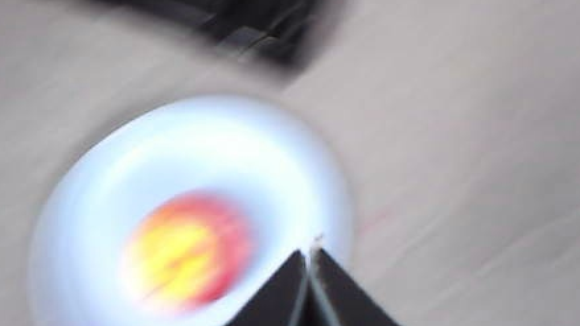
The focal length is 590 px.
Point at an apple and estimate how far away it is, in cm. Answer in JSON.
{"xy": [185, 251], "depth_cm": 36.9}
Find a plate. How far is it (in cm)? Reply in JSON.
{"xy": [78, 246], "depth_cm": 42.5}
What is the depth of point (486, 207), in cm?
46.1
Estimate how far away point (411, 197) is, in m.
0.46
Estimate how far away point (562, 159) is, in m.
0.48
